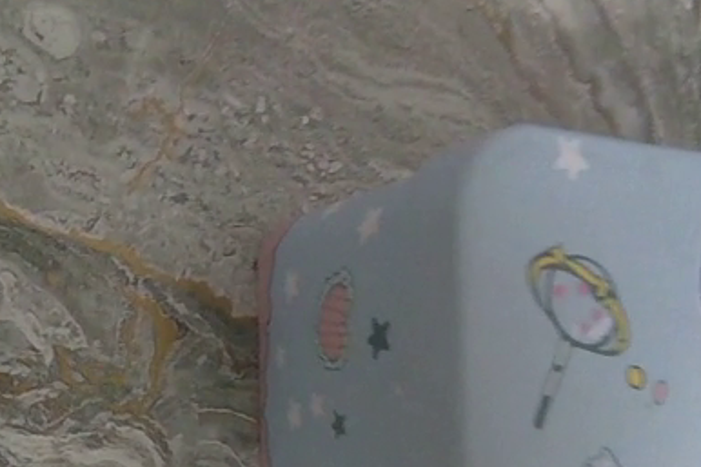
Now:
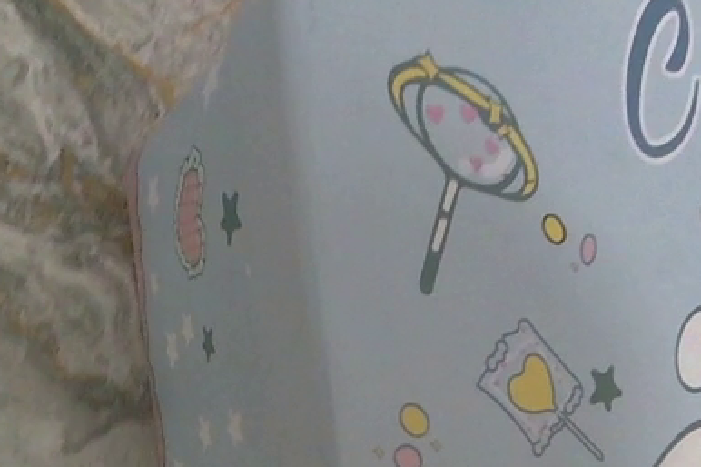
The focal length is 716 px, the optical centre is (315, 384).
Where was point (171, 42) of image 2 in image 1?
[121, 206]
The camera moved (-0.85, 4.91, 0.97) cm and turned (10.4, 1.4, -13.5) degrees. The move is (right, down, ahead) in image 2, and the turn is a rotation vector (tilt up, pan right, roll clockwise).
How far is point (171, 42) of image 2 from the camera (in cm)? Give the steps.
In image 1: (121, 206)
Lens distortion: small
Corrected for the turn = (121, 206) rotated by (-10.4, -1.4, 13.5) degrees = (140, 297)
Disparity in y = 297 - 42 = 255 px
Pixels from centre = 297 - 384 = -87 px
Depth = (focal length * move down - pixels from centre * move ahead) / disparity = (716 * 4.91 - (-87) * 0.97) / 255 = (3515.56 - (-84.39)) / 255 = 3599.95 / 255 = 14.1 cm
